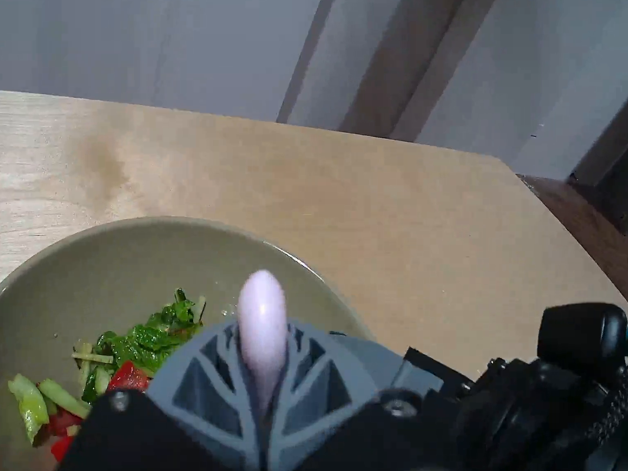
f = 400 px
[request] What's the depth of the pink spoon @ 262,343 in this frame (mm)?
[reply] 105 mm
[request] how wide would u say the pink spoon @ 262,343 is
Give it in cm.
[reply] 1.3 cm
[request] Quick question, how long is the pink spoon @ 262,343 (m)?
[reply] 0.037 m
